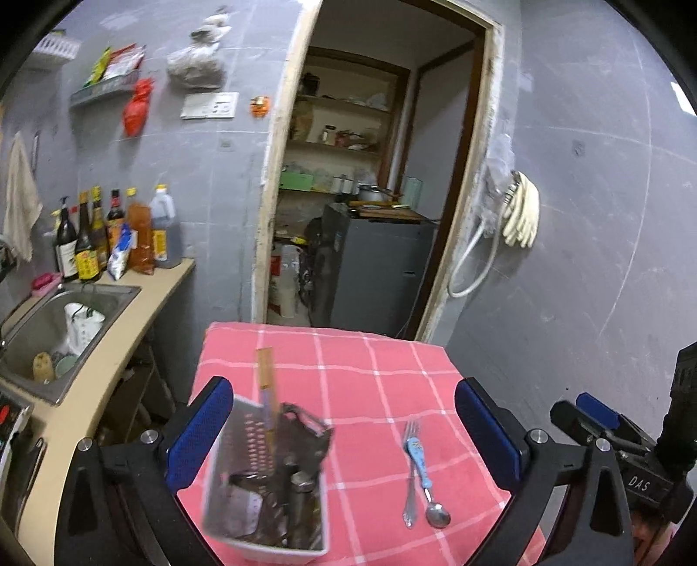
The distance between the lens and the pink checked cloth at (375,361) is 504 mm.
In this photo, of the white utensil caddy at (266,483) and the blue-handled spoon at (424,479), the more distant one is the blue-handled spoon.
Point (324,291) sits 1615 mm from the camera.
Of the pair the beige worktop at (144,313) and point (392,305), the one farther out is point (392,305).
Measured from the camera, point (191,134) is 592 mm away.
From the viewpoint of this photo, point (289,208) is 2046 mm away.
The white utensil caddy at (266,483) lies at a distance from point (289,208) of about 2124 mm.
